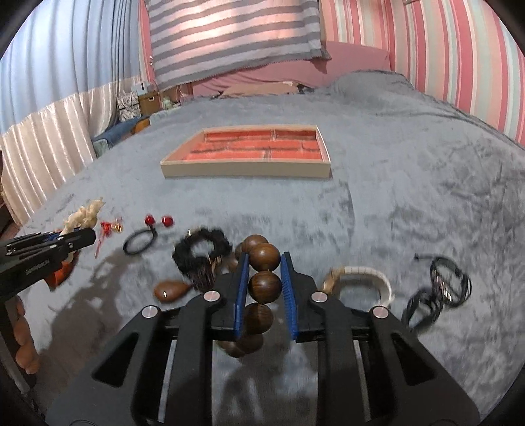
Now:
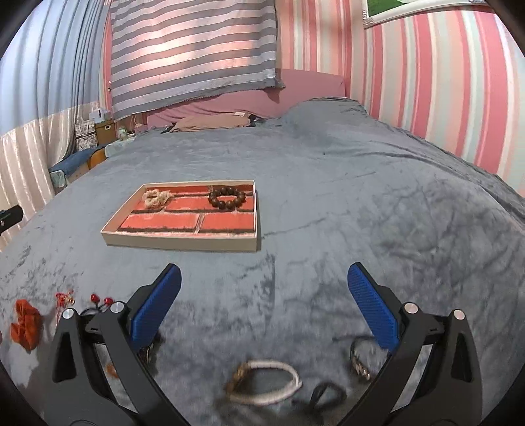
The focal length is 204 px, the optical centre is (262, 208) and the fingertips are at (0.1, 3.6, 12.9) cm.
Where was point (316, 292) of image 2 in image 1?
[392, 213]
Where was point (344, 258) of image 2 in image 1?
[411, 191]
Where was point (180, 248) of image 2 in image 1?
[250, 175]
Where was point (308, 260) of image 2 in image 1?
[379, 188]
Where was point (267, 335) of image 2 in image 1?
[352, 247]
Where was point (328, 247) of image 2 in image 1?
[395, 180]
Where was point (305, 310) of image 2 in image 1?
[386, 227]
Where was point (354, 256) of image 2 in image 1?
[420, 190]
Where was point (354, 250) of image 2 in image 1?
[419, 185]
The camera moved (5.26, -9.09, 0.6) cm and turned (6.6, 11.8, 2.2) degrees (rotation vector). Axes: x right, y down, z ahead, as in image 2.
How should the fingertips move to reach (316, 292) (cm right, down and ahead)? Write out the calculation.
In image 1: (392, 213)
Lens distortion: too large to triangulate
Depth ≈ 26.9 cm
Right of the camera ≈ 7.8 cm
Down from the camera ≈ 12.2 cm
From the fingertips = (right, down, depth) - fingertips = (7.8, 12.2, 26.9) - (0.1, 3.6, 12.9) = (7.7, 8.6, 14.0) cm
If I closed now, would that point be between the fingertips? no
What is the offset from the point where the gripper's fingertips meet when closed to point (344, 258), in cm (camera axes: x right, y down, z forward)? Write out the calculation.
In image 1: (411, 191)
Lens distortion: too large to triangulate
Depth ≈ 32.3 cm
Right of the camera ≈ 14.2 cm
Down from the camera ≈ 8.6 cm
From the fingertips = (right, down, depth) - fingertips = (14.2, 8.6, 32.3) - (0.1, 3.6, 12.9) = (14.1, 5.0, 19.4) cm
If I closed now, would that point be between the fingertips? no
